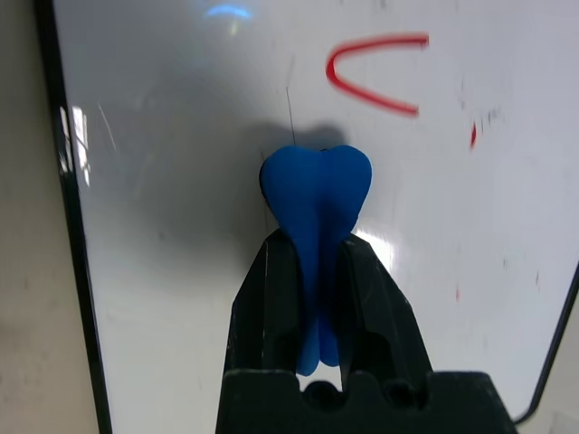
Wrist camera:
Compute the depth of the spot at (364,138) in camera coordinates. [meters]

0.126 m

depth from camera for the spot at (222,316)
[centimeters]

13.9 cm

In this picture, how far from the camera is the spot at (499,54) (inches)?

4.9 in

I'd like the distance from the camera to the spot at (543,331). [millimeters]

165 mm

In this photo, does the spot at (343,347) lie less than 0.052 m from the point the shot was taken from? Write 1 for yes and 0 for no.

0

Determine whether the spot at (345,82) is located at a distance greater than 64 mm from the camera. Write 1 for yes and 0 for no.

1

